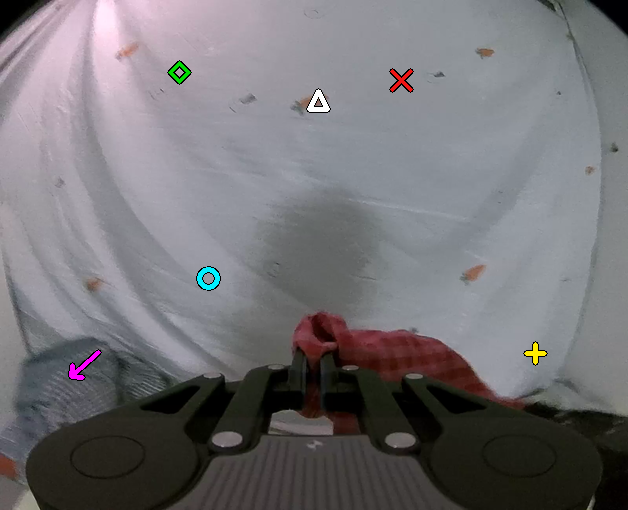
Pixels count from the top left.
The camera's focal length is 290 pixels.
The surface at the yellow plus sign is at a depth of 62.7 centimeters.
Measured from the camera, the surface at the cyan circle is 52.0 centimeters away.
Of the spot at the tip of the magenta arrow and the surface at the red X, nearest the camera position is the spot at the tip of the magenta arrow.
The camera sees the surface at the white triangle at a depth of 47.7 centimeters.
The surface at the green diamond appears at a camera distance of 43.1 centimeters.
